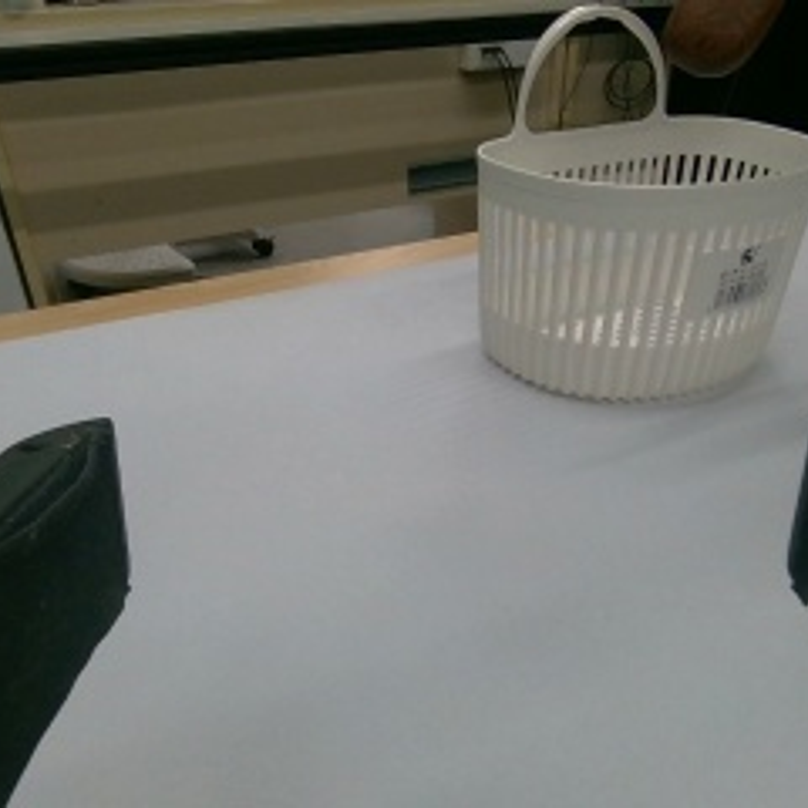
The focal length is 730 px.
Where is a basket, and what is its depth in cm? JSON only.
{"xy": [648, 267], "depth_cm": 29.2}
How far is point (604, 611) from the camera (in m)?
0.23
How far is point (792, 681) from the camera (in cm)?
20.3
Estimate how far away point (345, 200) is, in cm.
155.9
